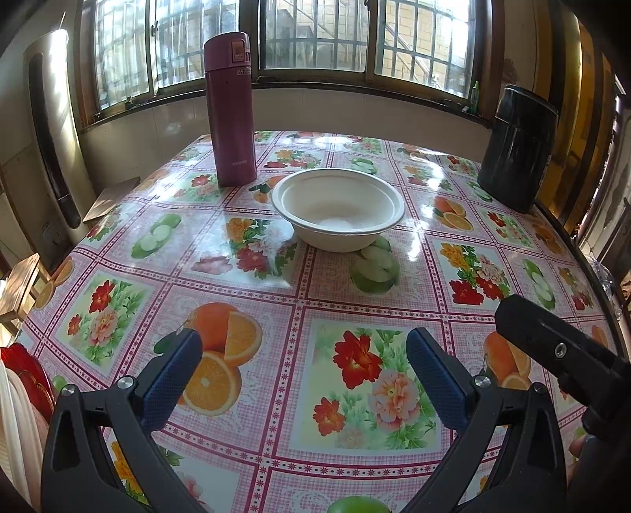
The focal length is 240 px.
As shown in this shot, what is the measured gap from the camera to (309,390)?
0.141 m

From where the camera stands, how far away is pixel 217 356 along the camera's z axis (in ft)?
0.512

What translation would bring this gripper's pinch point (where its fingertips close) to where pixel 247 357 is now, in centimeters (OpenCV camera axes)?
(-3.8, 3.3, 2.6)

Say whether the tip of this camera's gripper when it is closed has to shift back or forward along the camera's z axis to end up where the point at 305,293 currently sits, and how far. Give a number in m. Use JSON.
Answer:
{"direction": "forward", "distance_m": 0.067}

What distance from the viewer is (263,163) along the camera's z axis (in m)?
0.401

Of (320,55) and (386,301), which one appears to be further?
(320,55)

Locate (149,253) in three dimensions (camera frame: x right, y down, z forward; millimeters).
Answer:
(-169, -7, 230)

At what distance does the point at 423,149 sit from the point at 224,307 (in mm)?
569

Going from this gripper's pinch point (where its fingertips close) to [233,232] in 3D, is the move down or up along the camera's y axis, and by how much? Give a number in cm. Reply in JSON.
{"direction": "up", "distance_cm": 6.4}

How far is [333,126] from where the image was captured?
3.419 ft

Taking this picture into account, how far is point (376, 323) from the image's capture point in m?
0.177

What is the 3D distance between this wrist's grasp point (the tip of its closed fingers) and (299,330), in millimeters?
47

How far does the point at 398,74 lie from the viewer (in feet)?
3.242

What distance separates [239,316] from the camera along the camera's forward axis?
0.181m

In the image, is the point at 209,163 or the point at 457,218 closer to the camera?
the point at 457,218

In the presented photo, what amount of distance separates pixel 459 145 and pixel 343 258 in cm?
123.4

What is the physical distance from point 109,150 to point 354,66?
1.663 meters

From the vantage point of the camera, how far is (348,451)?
11.0 centimetres

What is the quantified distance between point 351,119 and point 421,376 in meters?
1.175

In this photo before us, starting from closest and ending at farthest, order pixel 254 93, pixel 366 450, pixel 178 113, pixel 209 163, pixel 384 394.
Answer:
1. pixel 366 450
2. pixel 384 394
3. pixel 209 163
4. pixel 254 93
5. pixel 178 113

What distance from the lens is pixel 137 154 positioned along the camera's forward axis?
1211mm

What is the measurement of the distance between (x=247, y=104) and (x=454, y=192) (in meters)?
0.362

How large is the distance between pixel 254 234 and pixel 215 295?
85mm

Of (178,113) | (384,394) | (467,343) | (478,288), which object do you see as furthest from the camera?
(178,113)

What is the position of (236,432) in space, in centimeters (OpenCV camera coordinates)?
(-4.1, 10.6, 11.7)

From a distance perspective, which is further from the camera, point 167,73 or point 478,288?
point 167,73

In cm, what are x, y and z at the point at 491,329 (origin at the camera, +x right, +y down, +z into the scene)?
(17.1, 6.4, 16.4)
